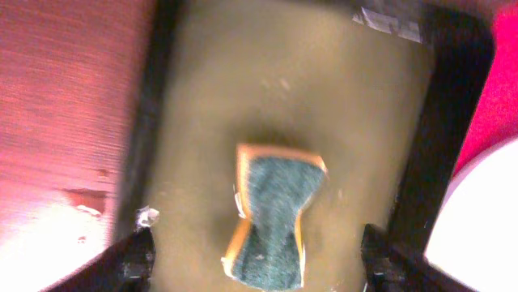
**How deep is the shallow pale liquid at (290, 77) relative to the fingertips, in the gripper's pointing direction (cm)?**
Approx. 11.1 centimetres.

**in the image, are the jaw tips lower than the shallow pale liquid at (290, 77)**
Yes.

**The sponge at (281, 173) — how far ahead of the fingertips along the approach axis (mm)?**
Approx. 68 millimetres.

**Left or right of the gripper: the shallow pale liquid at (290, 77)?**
Right.

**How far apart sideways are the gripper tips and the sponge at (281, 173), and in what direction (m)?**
Right 0.014 metres.

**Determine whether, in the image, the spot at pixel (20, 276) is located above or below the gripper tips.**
Below.

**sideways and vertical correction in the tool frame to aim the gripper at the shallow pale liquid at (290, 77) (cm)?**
Right 2.1 centimetres / up 3.5 centimetres.

